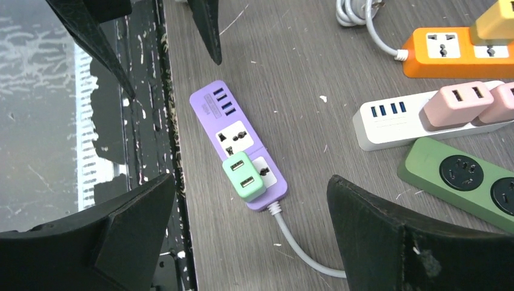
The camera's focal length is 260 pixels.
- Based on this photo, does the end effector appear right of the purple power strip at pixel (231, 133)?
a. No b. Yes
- b.
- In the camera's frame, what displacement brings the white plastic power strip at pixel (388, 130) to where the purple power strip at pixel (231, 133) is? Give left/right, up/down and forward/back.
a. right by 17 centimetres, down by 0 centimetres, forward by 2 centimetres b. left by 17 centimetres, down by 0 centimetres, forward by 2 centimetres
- b.
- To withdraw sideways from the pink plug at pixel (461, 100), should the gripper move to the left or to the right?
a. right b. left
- b.
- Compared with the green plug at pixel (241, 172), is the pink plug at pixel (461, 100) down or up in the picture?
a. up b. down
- a.
